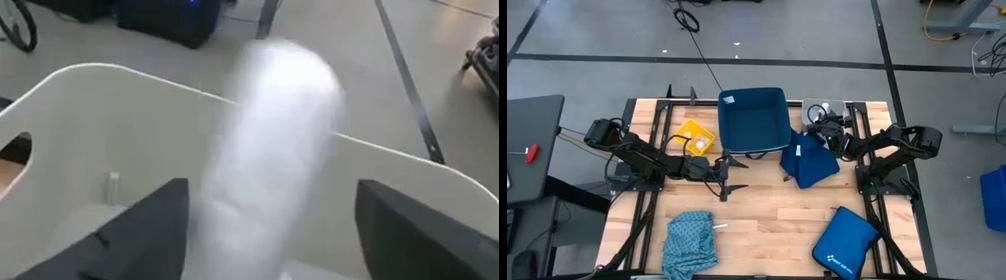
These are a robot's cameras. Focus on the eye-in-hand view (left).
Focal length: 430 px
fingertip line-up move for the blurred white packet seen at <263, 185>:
4 mm to the left, then 2 mm up
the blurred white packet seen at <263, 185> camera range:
108 mm
